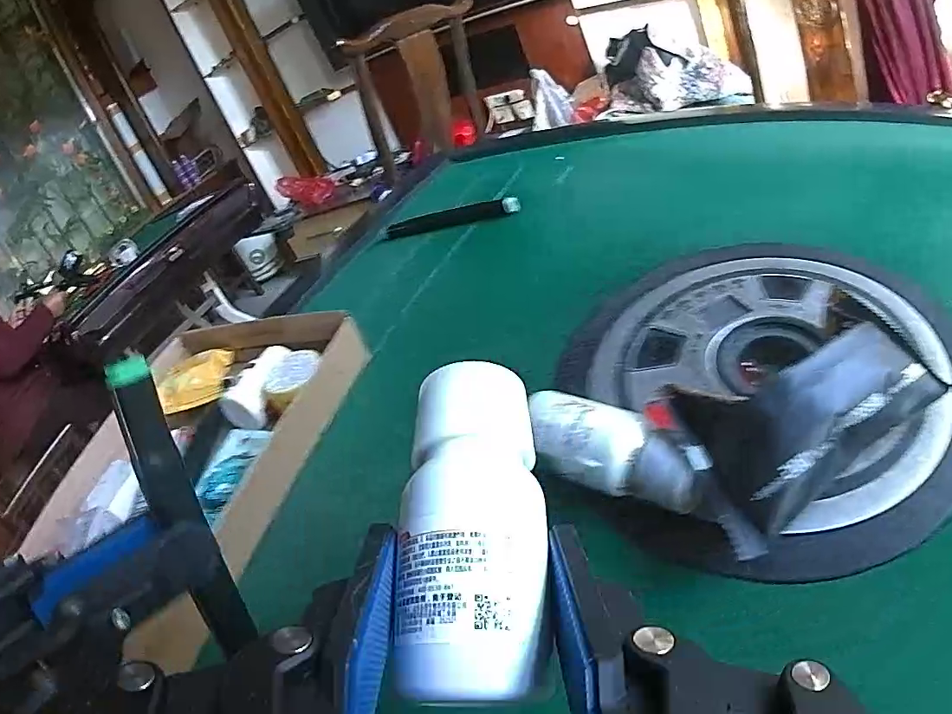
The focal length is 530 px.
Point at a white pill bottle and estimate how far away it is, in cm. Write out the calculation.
Pixel: (474, 533)
Endpoints: (397, 532), (548, 532)
Size in pixels = 548 − 397 = 151 px
Real size ≈ 3.2 cm
Depth = focal length × real size ÷ size in pixels = 530 × 3.2 ÷ 151 = 11.2 cm
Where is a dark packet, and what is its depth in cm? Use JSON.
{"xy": [807, 420], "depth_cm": 16.1}
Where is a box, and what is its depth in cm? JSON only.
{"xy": [296, 455], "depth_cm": 30.4}
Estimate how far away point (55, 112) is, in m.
2.025
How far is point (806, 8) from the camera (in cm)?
73.7
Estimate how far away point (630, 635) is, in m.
0.078
